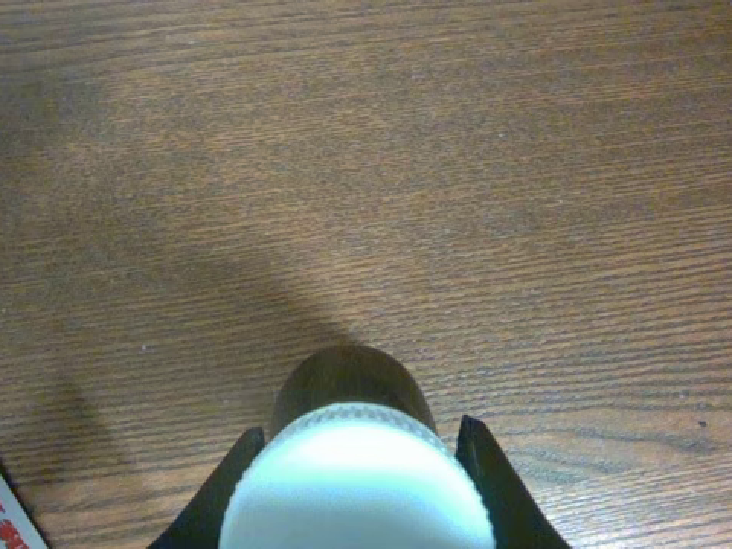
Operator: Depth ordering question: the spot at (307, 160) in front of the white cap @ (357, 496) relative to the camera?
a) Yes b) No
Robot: b)
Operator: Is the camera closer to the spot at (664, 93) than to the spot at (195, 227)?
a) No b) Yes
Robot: a)
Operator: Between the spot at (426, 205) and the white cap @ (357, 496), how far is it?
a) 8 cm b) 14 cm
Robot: b)
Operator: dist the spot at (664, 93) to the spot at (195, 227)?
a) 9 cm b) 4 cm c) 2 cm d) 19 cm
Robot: d)
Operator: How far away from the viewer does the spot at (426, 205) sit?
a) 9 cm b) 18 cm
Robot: b)
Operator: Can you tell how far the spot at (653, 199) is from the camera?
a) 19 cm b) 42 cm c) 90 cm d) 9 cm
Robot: a)
